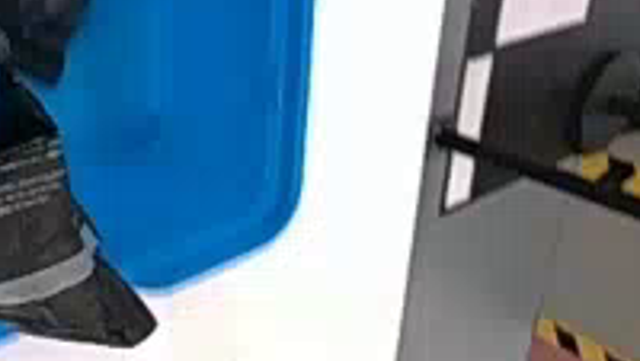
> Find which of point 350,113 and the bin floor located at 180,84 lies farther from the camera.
point 350,113
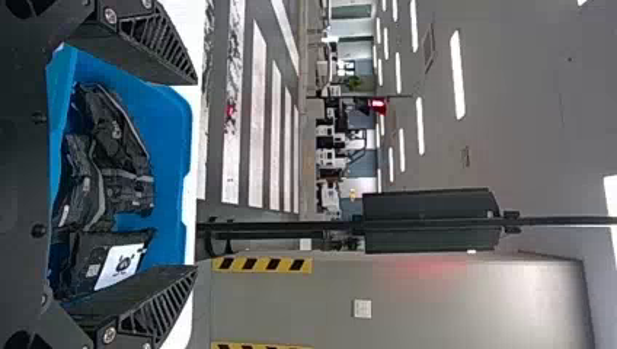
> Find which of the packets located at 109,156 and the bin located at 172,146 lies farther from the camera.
bin
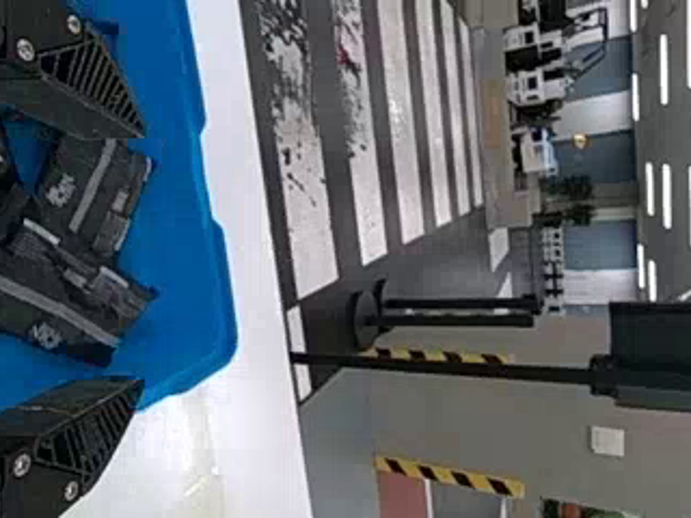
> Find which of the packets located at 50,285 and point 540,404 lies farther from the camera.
point 540,404
